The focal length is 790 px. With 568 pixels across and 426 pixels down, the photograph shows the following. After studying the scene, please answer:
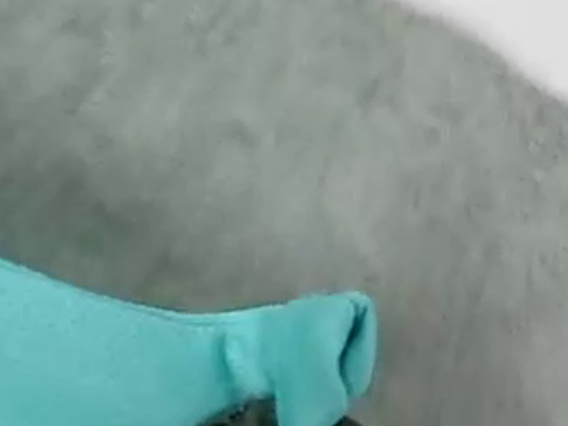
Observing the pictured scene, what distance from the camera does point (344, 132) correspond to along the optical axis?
1.013ft

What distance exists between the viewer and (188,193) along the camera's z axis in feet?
0.92

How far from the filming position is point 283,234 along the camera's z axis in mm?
285

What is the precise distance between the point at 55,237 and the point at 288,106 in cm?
10.0

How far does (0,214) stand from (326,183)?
0.371 ft

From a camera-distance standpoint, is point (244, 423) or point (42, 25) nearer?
point (244, 423)

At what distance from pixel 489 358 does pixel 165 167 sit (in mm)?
141

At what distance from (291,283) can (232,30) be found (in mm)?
99

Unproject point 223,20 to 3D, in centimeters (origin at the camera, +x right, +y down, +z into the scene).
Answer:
(-2.2, -7.2, 30.8)

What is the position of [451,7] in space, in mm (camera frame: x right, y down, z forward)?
(72, -88, 345)

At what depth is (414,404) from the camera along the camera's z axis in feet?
0.92

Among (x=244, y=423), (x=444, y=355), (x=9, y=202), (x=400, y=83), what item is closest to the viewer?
(x=244, y=423)

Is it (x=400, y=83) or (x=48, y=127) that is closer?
(x=48, y=127)

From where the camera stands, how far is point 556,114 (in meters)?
0.35

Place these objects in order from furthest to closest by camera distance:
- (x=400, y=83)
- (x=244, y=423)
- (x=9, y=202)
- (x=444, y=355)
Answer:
(x=400, y=83) > (x=444, y=355) > (x=9, y=202) > (x=244, y=423)

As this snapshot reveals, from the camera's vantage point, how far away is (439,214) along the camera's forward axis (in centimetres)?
31.1

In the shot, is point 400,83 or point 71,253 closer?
point 71,253

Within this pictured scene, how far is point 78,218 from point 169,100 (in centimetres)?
5.5

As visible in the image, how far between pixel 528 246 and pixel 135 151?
16.1 cm

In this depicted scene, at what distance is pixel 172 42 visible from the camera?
29.7cm

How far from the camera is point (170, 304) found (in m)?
0.26

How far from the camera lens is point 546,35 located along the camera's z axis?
34.8 cm

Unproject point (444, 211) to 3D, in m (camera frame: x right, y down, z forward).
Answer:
(0.064, -0.001, 0.312)
